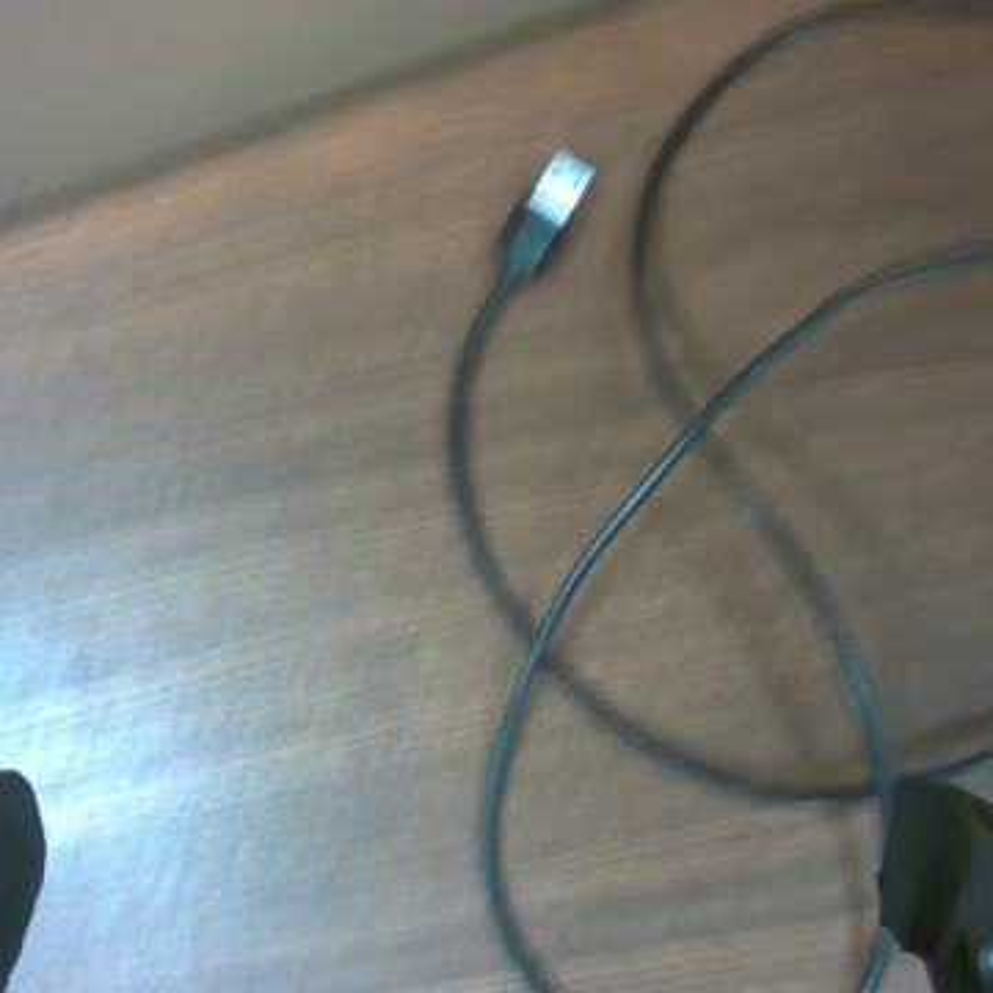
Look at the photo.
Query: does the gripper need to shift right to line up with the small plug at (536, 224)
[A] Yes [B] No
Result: [A]
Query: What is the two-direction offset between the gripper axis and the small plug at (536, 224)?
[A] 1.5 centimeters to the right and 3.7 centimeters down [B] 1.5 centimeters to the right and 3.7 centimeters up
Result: [B]
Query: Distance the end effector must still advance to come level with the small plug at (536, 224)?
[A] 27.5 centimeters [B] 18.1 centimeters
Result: [B]
